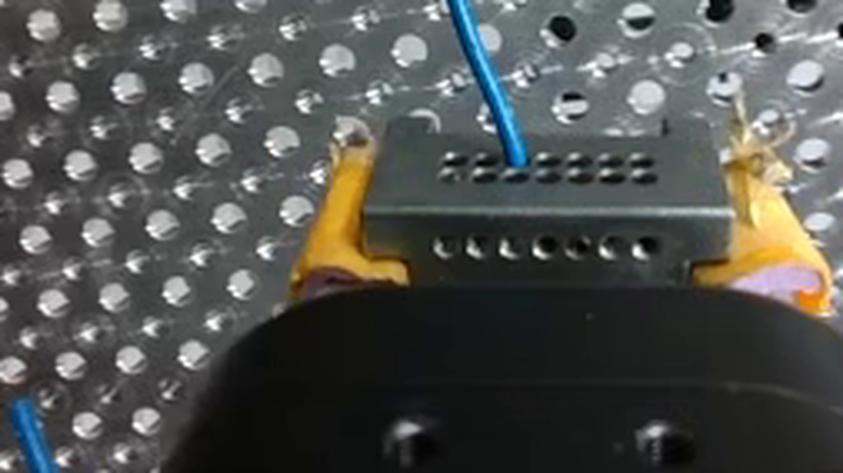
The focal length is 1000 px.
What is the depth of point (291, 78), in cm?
26.8
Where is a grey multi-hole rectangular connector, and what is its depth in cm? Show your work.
Location: (611, 214)
Edges: (368, 199), (728, 199)
Size in pixels = 728 − 368 = 360 px
Real size ≈ 4.2 cm
Depth = focal length × real size ÷ size in pixels = 1000 × 4.2 ÷ 360 = 11.7 cm
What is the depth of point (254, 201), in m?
0.280
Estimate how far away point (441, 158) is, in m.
0.125
